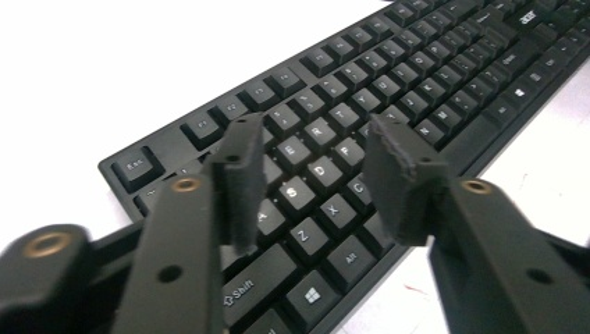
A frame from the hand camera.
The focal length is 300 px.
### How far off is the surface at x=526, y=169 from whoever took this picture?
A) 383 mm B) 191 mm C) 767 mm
B) 191 mm

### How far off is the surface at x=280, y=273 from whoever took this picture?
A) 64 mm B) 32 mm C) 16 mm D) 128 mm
D) 128 mm

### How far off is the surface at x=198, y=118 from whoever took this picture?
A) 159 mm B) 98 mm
A) 159 mm

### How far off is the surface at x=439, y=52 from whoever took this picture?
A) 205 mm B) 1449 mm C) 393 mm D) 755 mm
A) 205 mm

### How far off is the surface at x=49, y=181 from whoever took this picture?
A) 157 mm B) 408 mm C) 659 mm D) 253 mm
A) 157 mm

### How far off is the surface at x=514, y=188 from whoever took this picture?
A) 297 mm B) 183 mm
B) 183 mm

